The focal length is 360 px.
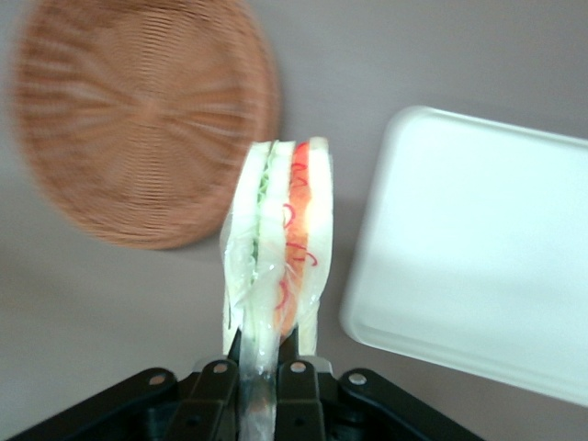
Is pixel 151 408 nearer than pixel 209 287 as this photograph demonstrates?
Yes

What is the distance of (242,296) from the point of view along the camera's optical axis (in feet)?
0.448

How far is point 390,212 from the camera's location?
1.270ft

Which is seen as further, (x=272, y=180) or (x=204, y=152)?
(x=204, y=152)

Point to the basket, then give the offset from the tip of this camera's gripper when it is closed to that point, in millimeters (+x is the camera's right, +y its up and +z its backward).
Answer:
[139, 120], offset (-165, 170, -237)

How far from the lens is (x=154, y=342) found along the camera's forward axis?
0.456m

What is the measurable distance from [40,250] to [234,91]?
1.080 ft

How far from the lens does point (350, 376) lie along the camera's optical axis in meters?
0.110

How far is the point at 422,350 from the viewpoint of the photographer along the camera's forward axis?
40.5cm

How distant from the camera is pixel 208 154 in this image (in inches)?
15.48

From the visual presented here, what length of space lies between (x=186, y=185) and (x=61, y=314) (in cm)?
25.8

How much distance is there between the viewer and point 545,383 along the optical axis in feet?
1.278

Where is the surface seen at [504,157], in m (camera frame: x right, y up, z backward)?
(0.212, 0.069, -0.361)

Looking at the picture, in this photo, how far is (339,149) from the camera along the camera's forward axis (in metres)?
0.386

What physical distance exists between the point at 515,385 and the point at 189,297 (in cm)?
39.0

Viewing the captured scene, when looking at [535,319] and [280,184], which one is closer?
[280,184]

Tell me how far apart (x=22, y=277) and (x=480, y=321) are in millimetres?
573

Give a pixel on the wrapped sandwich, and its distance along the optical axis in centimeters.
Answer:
(277, 258), 14.0 centimeters

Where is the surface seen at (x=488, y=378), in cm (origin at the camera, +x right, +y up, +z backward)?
(21.6, -17.2, -39.9)

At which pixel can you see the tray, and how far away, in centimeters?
[478, 249], 37.9 centimeters
